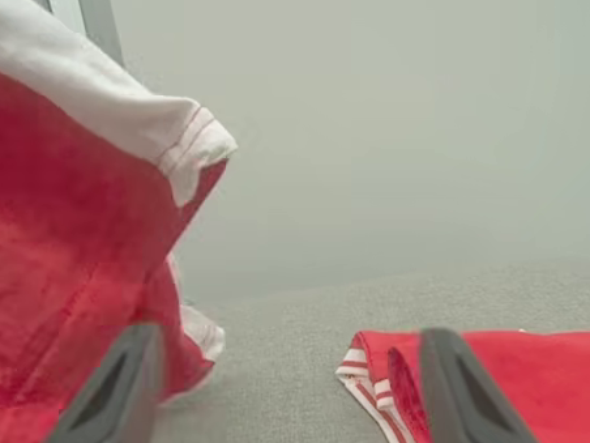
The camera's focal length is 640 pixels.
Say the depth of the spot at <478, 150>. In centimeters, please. 79.1cm
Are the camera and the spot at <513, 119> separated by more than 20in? yes
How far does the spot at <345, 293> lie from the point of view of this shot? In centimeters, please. 49.5cm
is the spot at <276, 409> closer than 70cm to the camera yes
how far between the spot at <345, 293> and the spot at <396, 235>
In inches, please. 13.1in
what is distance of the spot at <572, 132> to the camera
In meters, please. 0.800m
